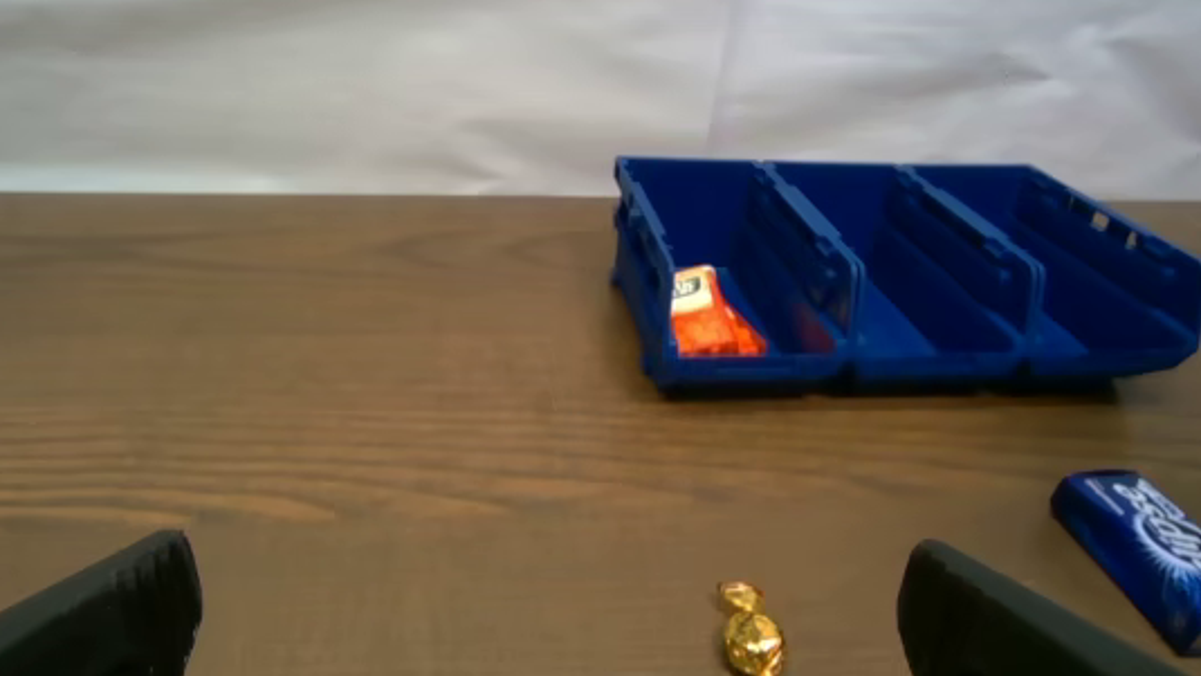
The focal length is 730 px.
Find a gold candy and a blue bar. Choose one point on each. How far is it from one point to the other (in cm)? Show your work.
Gold candy: pixel (753, 645), depth ≈ 25.9 cm
Blue bar: pixel (1157, 555), depth ≈ 28.3 cm
Difference in the image plane ≈ 16.8 cm
Depth difference = 28.3 - 25.9 = 2.4 cm
Total distance = sqrt(difference in the image plane^2 + depth difference^2) = sqrt(16.8^2 + 2.4^2) = 17.0 cm
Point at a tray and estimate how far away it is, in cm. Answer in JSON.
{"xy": [910, 277], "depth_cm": 45.2}
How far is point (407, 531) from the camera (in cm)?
30.4
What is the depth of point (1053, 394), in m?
0.42
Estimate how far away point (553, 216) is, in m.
0.58
